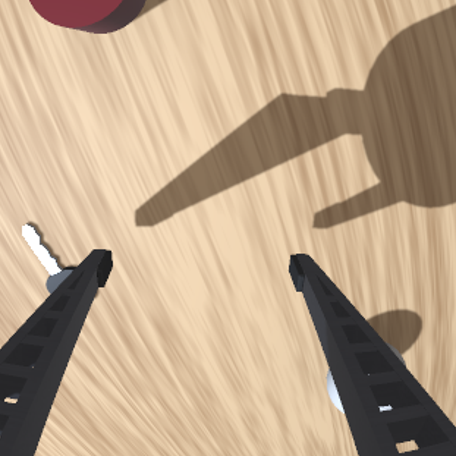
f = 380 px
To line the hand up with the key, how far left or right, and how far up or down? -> 66 millimetres left, 10 millimetres down
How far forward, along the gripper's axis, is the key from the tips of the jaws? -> around 18 millimetres
